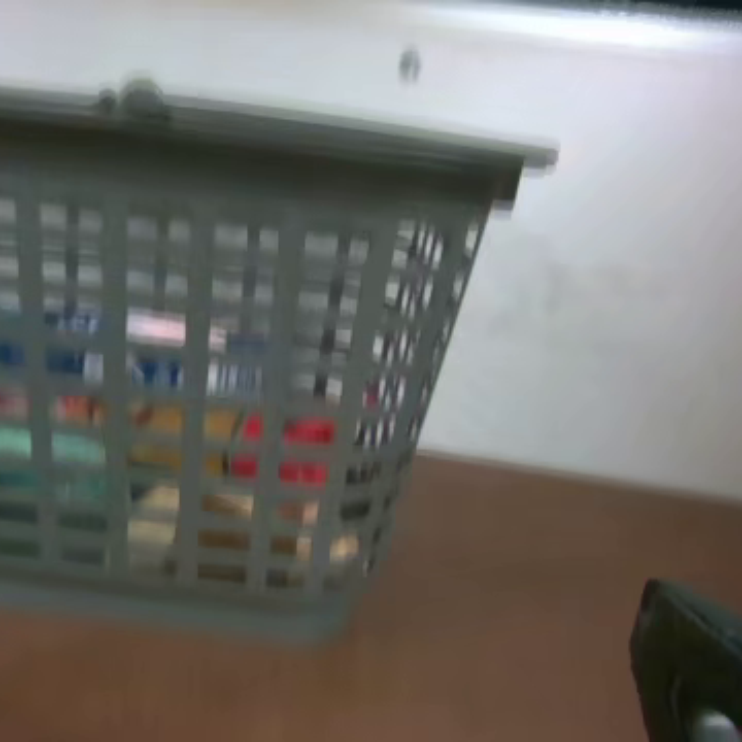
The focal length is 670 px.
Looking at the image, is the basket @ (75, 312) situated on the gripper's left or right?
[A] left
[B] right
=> A
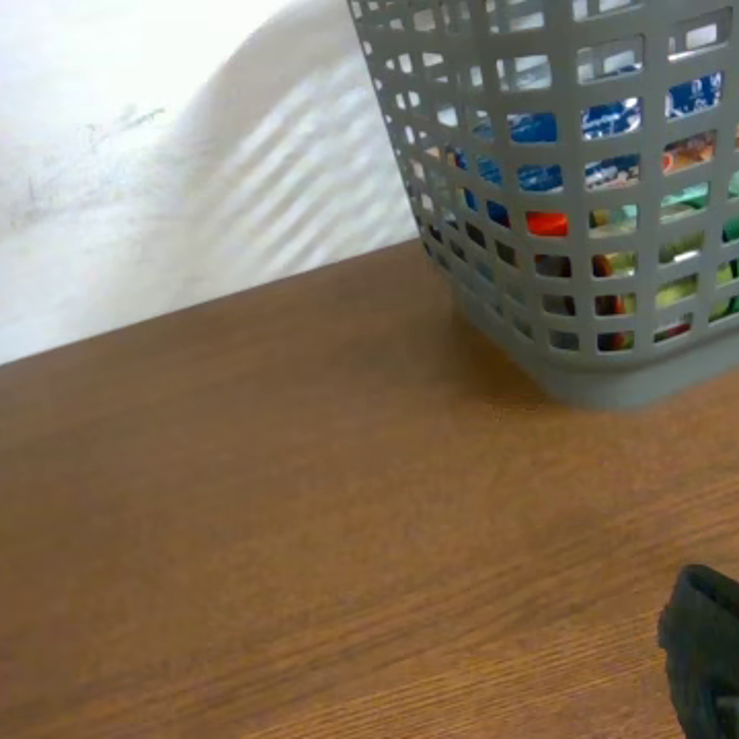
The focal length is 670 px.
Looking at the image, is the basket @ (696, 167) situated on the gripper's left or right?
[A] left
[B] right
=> B
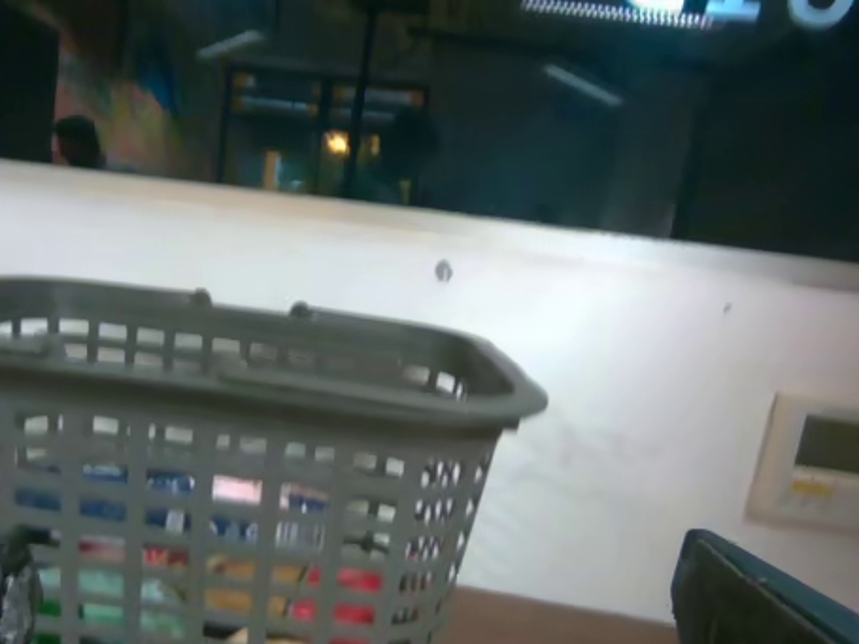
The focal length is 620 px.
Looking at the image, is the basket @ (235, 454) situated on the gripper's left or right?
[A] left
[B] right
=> A
